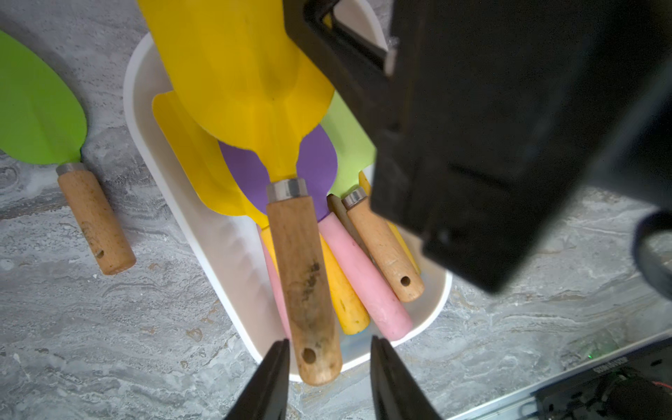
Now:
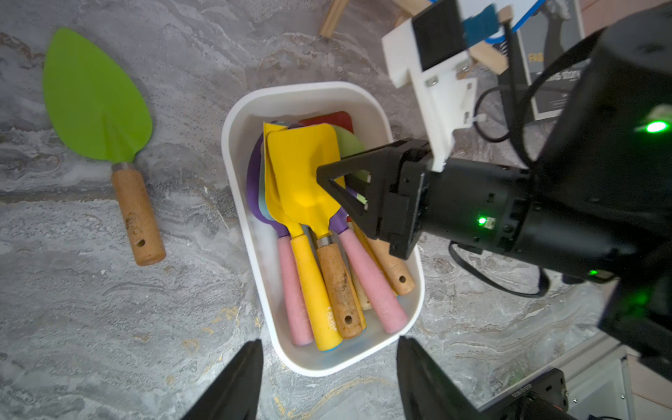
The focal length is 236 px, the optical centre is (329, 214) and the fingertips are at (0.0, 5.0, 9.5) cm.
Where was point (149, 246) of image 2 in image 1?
[109, 256]
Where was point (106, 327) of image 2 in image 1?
[115, 324]
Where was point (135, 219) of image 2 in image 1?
[88, 228]
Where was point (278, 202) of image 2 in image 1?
[220, 192]
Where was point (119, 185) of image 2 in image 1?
[65, 192]
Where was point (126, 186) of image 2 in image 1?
[72, 192]
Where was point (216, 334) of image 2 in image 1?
[216, 323]
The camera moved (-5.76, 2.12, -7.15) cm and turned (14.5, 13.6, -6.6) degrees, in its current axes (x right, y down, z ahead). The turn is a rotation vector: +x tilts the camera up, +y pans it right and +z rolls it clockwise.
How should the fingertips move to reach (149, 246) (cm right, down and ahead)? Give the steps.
Match in image 1: (109, 256)
Lens distortion: small
Corrected for the turn = (109, 256) rotated by (-14.5, -13.6, 6.6) degrees = (-68, 307)
Shift in x = -68 − 149 = -217 px
Pixels from centre = -68 − 329 = -397 px
Depth = (focal length × move right − pixels from centre × move ahead) / shift = (236 × (-5.76) − (-397) × (-7.15)) / (-217) = (-1359.36 − 2838.55) / (-217) = -4197.91 / (-217) = 19.3 cm
Right of the camera ≈ -14.7 cm
Down from the camera ≈ 2.4 cm
From the fingertips = (right, down, depth) − fingertips = (-14.7, 2.4, 19.3) − (0.0, 5.0, 9.5) = (-14.7, -2.6, 9.8) cm
Between the fingers? no
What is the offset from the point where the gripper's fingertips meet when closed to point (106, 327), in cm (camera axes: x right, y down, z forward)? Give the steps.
Match in image 1: (115, 324)
Lens distortion: small
Corrected for the turn = (115, 324) rotated by (-14.5, -13.6, 6.6) degrees = (-112, 424)
Shift in x = -112 − 106 = -218 px
Pixels from centre = -112 − 329 = -441 px
Depth = (focal length × move right − pixels from centre × move ahead) / shift = (236 × (-5.76) − (-441) × (-7.15)) / (-218) = (-1359.36 − 3153.15) / (-218) = -4512.51 / (-218) = 20.7 cm
Right of the camera ≈ -19.7 cm
Down from the camera ≈ 9.3 cm
From the fingertips = (right, down, depth) − fingertips = (-19.7, 9.3, 20.7) − (0.0, 5.0, 9.5) = (-19.7, 4.3, 11.2) cm
Between the fingers? no
